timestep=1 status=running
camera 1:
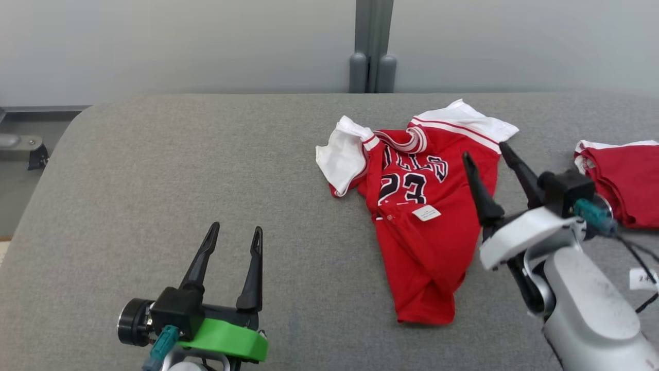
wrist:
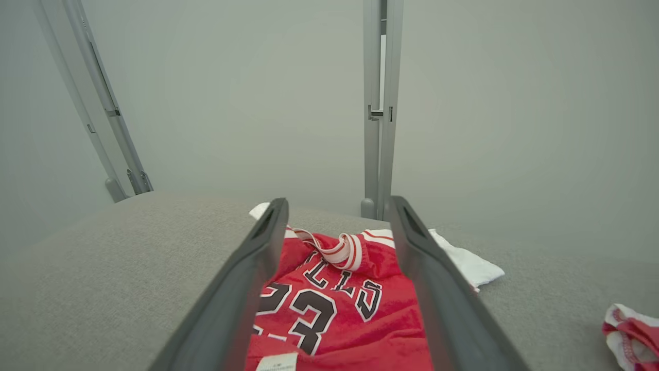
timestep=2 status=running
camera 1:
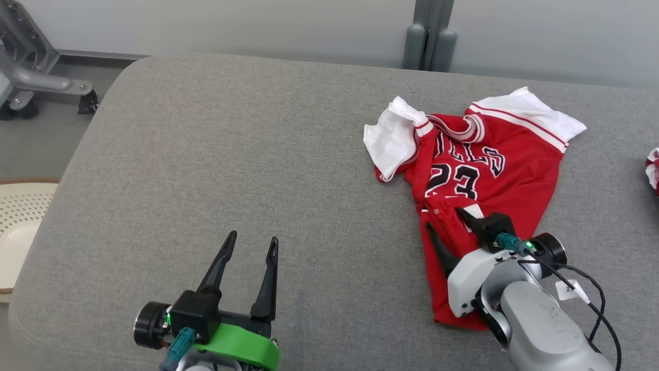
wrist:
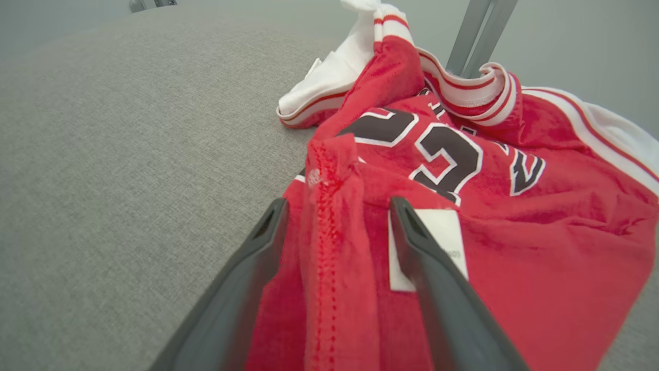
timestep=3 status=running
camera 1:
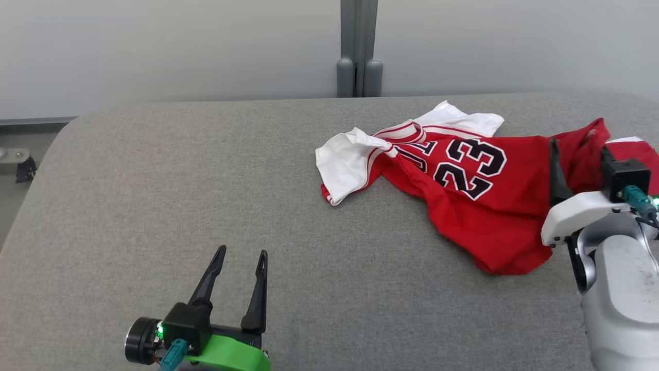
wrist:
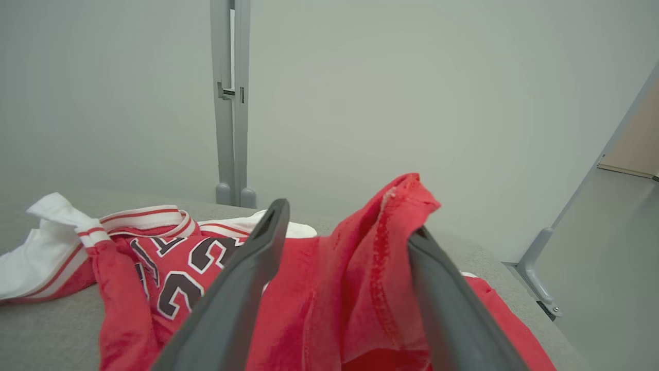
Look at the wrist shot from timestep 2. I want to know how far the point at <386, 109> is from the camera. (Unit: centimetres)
Approximately 13.9 centimeters.
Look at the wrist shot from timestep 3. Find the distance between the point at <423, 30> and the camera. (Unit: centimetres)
It's roughly 52.2 centimeters from the lens.
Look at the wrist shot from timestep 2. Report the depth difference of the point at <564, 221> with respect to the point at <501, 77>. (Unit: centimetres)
-4.0 centimeters, approximately.
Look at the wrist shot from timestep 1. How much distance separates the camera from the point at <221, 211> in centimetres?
Roughly 46.9 centimeters from the viewpoint.
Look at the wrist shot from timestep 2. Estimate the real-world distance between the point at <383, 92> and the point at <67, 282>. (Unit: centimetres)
Close to 20.3 centimeters.
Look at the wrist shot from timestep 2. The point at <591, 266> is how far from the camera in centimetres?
Somewhere near 11.5 centimeters.
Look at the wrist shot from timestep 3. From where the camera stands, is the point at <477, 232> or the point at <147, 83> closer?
The point at <147, 83> is nearer.
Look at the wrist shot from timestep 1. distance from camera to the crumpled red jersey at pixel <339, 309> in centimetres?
About 23.9 centimeters from the camera.
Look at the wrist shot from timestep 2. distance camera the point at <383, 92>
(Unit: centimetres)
15.1 centimeters or so.
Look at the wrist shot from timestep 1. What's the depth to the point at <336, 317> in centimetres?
Estimated at 23.7 centimeters.
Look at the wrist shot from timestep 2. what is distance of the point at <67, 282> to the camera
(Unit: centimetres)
Estimated at 12.6 centimeters.
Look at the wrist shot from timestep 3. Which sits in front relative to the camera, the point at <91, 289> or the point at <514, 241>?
The point at <91, 289>, it seems.
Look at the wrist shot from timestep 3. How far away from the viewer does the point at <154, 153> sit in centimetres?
The point at <154, 153> sits about 65.1 centimeters away.
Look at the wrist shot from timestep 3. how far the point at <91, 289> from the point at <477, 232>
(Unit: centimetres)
I get 86.8 centimeters.
